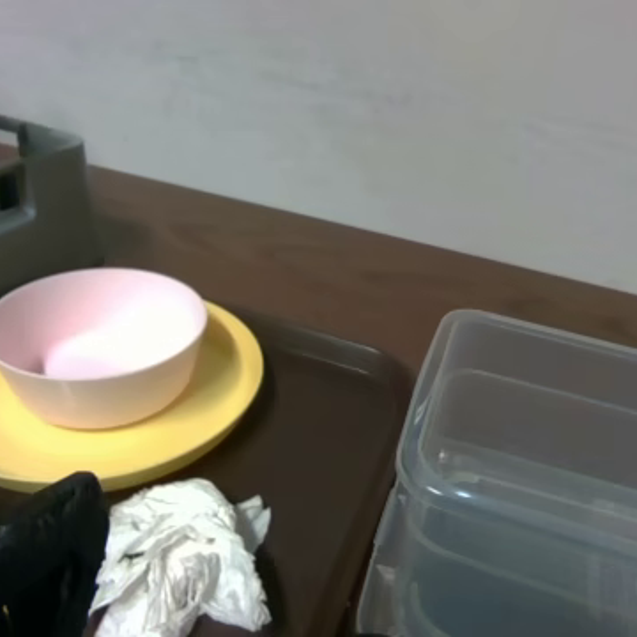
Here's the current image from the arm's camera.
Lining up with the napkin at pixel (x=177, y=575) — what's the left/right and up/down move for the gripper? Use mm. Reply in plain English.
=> Approximately 81 mm left and 116 mm down.
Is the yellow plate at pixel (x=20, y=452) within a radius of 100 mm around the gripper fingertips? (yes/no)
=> No.
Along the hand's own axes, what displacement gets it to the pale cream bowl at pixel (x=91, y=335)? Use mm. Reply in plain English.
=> The gripper should go 187 mm left, 91 mm down and 253 mm forward.
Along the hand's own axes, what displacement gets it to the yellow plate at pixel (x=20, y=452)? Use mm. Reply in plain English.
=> The fingertips will meet the yellow plate at pixel (x=20, y=452) after a gripper-frame move of 188 mm left, 114 mm down and 165 mm forward.
